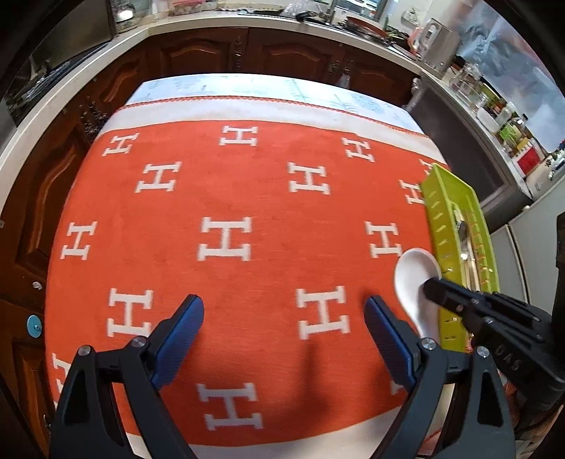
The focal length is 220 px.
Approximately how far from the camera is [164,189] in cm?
20.2

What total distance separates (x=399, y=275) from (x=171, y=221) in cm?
20.8

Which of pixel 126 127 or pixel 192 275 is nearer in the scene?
pixel 192 275

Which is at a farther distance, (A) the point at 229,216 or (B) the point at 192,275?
(A) the point at 229,216

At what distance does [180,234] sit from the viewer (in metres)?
0.186

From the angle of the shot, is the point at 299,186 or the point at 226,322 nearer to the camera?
the point at 226,322

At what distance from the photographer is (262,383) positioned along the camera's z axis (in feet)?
0.478

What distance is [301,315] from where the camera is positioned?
176 millimetres

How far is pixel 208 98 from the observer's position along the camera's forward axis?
285mm

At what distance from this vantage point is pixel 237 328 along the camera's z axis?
0.162 metres

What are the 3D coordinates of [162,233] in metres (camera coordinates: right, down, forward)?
(-0.112, -0.005, 0.182)

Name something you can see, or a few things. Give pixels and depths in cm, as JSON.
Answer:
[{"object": "orange blanket", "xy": [247, 197], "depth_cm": 21.6}]

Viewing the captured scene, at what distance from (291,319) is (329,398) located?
0.270 feet

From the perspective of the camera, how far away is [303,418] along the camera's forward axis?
5.36 inches

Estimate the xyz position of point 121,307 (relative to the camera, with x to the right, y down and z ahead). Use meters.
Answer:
(-0.140, 0.060, 0.145)

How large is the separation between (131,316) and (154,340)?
10.7cm

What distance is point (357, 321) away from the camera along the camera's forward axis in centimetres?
18.3

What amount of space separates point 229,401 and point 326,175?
10.04 inches
